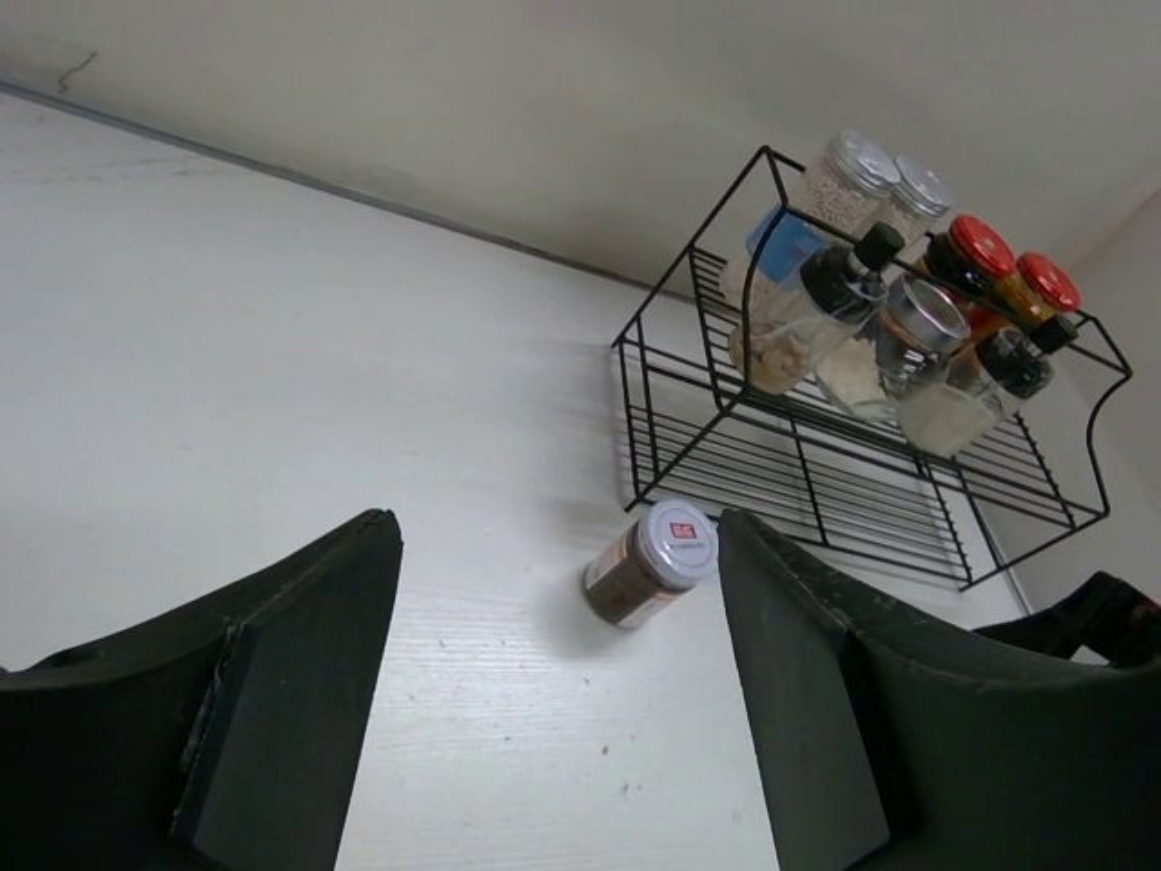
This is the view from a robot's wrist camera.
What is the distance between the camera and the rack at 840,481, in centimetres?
76.6 cm or so.

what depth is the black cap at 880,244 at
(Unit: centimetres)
Approximately 45.2 cm.

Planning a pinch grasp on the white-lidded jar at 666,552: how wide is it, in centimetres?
5.5 cm, roughly.

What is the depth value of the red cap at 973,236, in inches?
22.3 in or so.

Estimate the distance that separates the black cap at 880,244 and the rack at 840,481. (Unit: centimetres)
The distance is about 36.7 cm.

